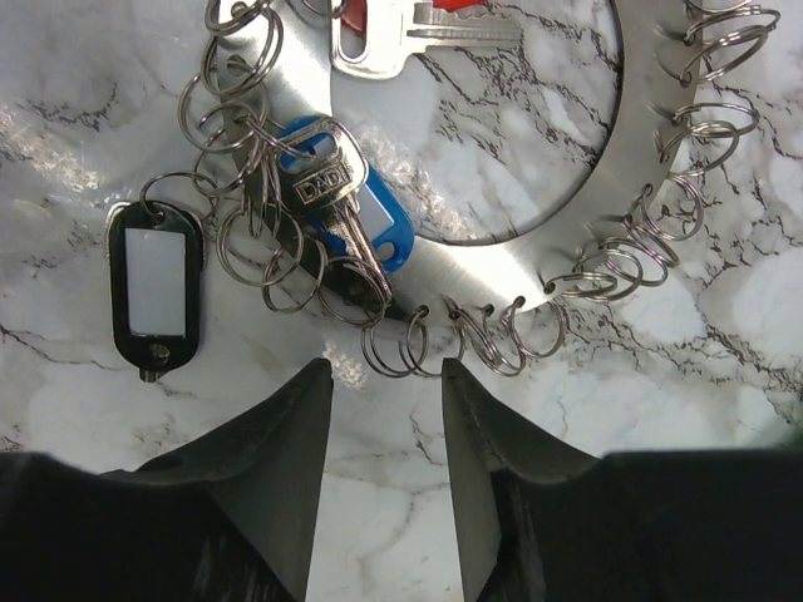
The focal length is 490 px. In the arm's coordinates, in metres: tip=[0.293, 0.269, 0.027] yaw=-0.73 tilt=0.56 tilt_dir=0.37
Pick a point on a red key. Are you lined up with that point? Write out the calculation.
Red key: at (355, 21)
Going straight down, the gripper lands at: (375, 350)
Gap right in the picture ~ -0.003 m
Gap up in the picture ~ 0.094 m
Picture right, in the arm's axes = (cos(yaw), sin(yaw)) = (cos(-0.73), sin(-0.73)) = (0.745, -0.667)
Picture up, in the arm's axes = (-sin(yaw), cos(yaw)) = (0.667, 0.745)
Move = gap right * picture right + gap up * picture up = -0.003 * (0.745, -0.667) + 0.094 * (0.667, 0.745) = (0.060, 0.072) m
Goal = tip + move = (0.293, 0.269) + (0.060, 0.072) = (0.353, 0.341) m
Distance to move = sqrt(0.060**2 + 0.072**2) = 0.094 m
Lined up (within 0.02 m)? 0.094 >= 0.02, so no
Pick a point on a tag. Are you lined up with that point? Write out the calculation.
Tag: at (154, 245)
Going straight down, the gripper lands at: (375, 350)
Gap right in the picture ~ -0.059 m
Gap up in the picture ~ 0.040 m
Picture right, in the arm's axes = (cos(yaw), sin(yaw)) = (cos(-0.73), sin(-0.73)) = (0.745, -0.667)
Picture up, in the arm's axes = (-sin(yaw), cos(yaw)) = (0.667, 0.745)
Move = gap right * picture right + gap up * picture up = -0.059 * (0.745, -0.667) + 0.040 * (0.667, 0.745) = (-0.017, 0.069) m
Goal = tip + move = (0.293, 0.269) + (-0.017, 0.069) = (0.276, 0.338) m
Distance to move = sqrt((-0.017)**2 + 0.069**2) = 0.071 m
Lined up (within 0.02 m)? 0.071 >= 0.02, so no
